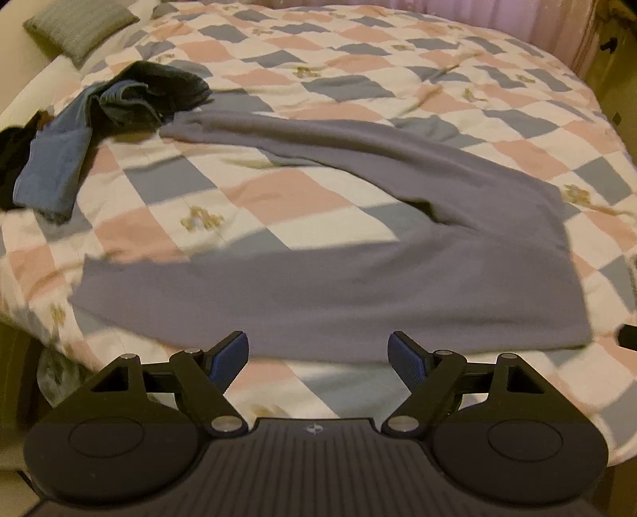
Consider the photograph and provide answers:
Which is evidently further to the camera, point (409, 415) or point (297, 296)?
point (297, 296)

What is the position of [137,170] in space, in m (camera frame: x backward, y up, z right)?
(-0.504, 0.196, -0.366)

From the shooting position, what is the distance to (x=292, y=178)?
1.606ft

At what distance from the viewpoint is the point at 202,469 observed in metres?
0.044

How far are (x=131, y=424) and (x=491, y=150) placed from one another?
674mm

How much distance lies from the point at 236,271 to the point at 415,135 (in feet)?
1.395

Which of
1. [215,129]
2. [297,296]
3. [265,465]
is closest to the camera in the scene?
[265,465]

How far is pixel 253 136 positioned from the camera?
1.786ft

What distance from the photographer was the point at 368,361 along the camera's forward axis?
338 mm

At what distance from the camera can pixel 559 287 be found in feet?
1.192

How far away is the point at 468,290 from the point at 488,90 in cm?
63.6

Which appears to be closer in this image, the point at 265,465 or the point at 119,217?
the point at 265,465

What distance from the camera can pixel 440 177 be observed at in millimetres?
475

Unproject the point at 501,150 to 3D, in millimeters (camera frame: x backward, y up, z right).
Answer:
(-511, 247, 393)

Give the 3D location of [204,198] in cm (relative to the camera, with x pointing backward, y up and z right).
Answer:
(-47.9, 11.8, -19.4)

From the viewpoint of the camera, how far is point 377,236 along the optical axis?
41.9 centimetres

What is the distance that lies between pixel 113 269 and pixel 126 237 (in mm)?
61

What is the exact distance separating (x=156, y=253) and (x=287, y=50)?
71.2 centimetres

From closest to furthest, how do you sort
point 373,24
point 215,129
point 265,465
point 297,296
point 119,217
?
point 265,465
point 297,296
point 119,217
point 215,129
point 373,24

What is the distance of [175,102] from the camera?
0.564 m

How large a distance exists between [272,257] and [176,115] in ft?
1.532

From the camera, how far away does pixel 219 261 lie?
1.395ft
